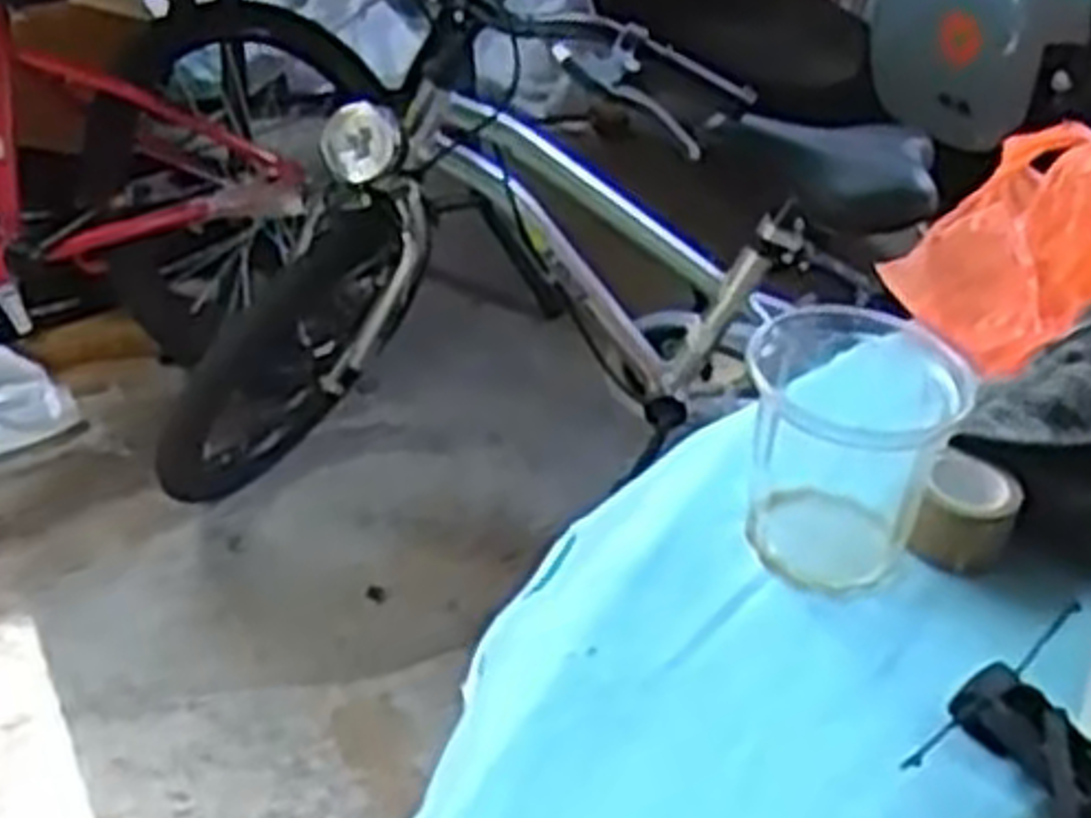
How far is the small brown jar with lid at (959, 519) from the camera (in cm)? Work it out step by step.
Opposite edges: (984, 460), (944, 571)
Real span ~ 4.0 cm
Apparent span = sqrt((984 - 944)**2 + (571 - 460)**2) = 118 px
Focal length ~ 1560 px
Depth = focal length * real span / apparent span = 1560 * 4.0 / 118 = 52.9 cm
